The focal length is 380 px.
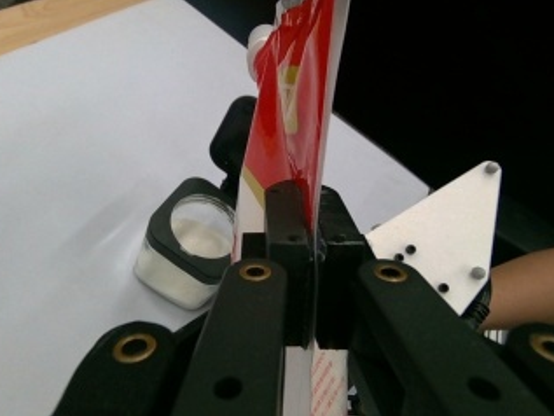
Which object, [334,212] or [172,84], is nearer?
[334,212]

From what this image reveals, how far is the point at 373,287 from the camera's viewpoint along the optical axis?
7.1 centimetres

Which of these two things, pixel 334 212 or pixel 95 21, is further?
pixel 95 21

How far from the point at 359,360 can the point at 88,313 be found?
282 mm

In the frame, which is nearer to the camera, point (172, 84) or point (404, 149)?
point (172, 84)

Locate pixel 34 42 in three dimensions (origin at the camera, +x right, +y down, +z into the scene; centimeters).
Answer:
(-28.6, -19.5, 43.1)

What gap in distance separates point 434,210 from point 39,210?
0.315 m

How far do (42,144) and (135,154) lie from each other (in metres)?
0.086

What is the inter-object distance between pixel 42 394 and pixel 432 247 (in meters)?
0.274

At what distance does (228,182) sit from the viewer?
1.049 feet

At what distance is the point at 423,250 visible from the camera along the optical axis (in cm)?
18.3

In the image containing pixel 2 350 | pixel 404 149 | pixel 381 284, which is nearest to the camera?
pixel 381 284

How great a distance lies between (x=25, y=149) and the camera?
343 millimetres

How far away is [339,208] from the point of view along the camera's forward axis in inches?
3.85

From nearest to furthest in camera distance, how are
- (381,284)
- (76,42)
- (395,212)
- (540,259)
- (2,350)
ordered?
(381,284), (2,350), (540,259), (76,42), (395,212)

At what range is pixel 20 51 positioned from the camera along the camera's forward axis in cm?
39.4

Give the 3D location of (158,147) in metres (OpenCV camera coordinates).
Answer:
(-0.131, -0.066, 0.411)

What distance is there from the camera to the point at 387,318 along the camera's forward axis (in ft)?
0.208

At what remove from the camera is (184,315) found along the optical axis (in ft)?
1.084

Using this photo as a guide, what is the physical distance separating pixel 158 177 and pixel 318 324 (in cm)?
34.0

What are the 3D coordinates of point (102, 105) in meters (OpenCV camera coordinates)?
(-0.192, -0.112, 0.407)

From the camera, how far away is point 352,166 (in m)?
0.535

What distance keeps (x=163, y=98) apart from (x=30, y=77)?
0.455ft
